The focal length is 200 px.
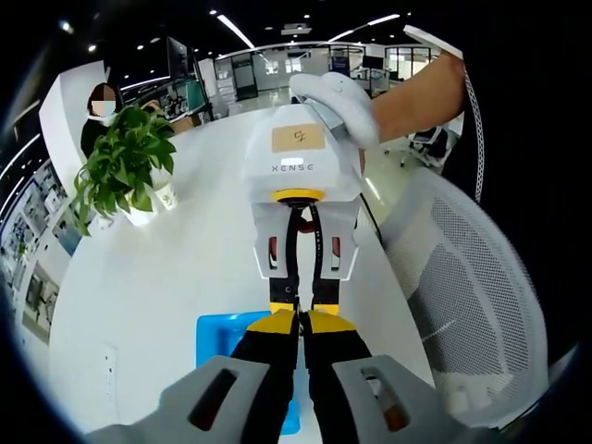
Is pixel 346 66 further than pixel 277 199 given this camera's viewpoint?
Yes

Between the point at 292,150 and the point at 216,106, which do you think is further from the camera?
the point at 216,106

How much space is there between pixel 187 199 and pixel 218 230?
218 millimetres

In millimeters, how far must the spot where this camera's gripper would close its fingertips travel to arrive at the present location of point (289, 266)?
47

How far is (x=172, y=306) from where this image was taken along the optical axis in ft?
0.939

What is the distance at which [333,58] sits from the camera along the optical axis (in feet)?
12.971

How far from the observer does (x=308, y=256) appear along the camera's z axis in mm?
349

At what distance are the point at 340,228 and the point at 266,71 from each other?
19.837ft

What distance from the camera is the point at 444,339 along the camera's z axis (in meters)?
0.200

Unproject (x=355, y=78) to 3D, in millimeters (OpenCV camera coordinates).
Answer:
(1487, -3882, 4006)

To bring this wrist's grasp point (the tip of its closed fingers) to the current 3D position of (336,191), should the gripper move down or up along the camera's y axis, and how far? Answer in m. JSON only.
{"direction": "up", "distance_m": 0.075}

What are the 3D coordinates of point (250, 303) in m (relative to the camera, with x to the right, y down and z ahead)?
(-0.081, 0.130, 0.292)

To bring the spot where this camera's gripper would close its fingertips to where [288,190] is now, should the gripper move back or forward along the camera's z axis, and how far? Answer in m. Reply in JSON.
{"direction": "back", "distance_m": 0.023}

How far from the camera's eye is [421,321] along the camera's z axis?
0.255 meters

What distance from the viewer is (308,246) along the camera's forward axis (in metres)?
0.366

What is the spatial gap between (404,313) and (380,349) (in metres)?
0.070

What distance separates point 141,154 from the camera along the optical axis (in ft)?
1.122

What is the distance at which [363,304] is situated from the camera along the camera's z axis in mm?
274

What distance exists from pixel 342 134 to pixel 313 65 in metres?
5.985

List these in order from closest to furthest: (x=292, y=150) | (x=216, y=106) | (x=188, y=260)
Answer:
(x=292, y=150) → (x=188, y=260) → (x=216, y=106)

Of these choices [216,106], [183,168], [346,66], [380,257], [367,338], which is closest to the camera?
[367,338]

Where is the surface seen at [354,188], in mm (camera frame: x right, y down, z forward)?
(30, -19, 103)

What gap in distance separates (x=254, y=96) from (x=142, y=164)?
18.867ft

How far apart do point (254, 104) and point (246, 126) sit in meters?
4.065

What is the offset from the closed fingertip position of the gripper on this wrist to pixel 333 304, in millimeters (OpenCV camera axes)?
(23, 6, 30)

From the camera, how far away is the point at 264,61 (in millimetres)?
4035

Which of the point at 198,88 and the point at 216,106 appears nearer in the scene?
the point at 198,88
